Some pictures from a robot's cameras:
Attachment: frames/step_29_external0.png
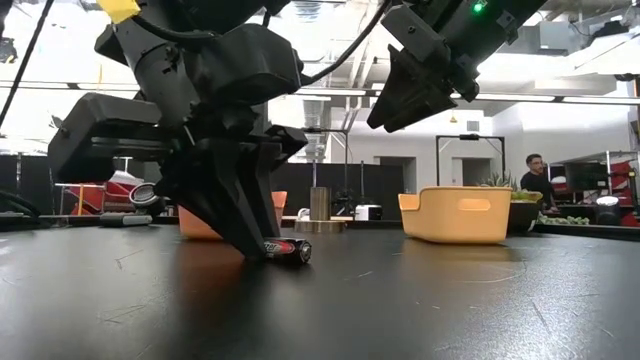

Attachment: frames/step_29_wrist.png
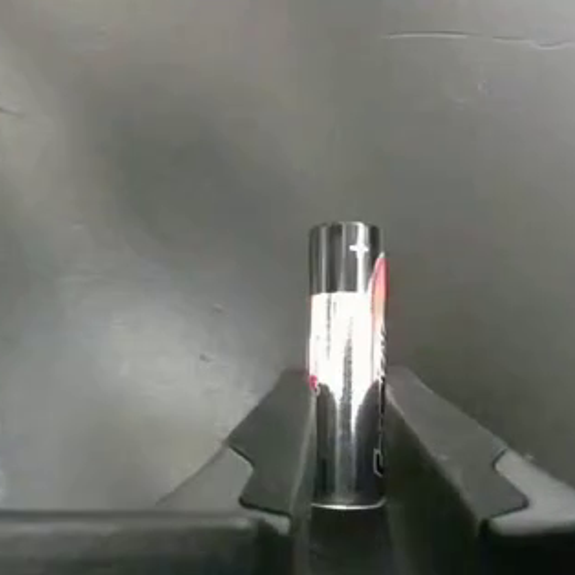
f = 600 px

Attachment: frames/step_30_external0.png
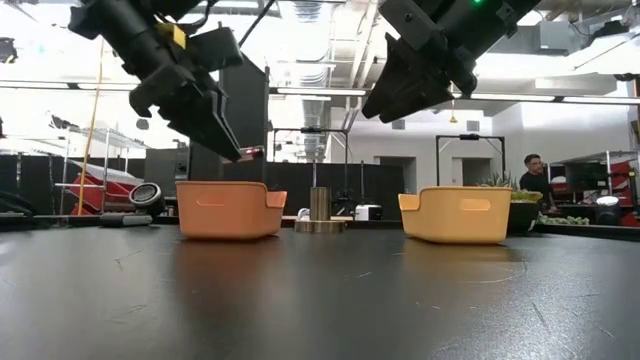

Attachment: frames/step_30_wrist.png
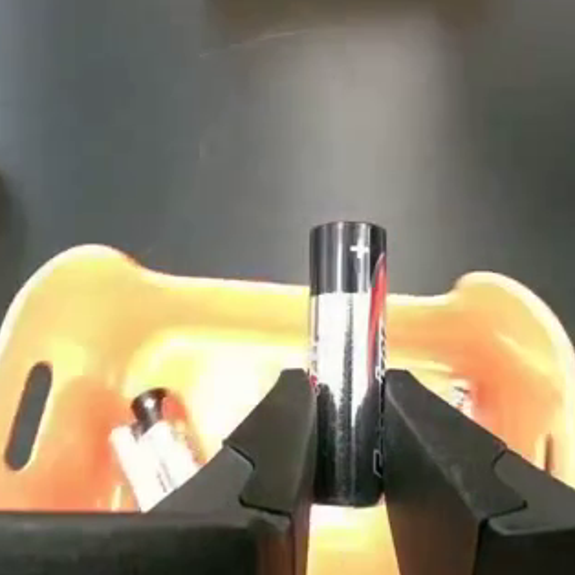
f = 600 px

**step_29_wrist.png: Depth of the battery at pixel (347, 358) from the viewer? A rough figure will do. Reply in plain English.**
I'd say 99mm.

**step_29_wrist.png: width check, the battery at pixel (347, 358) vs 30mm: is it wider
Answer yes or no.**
No

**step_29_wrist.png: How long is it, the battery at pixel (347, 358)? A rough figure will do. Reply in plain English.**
It measures roughly 47mm.

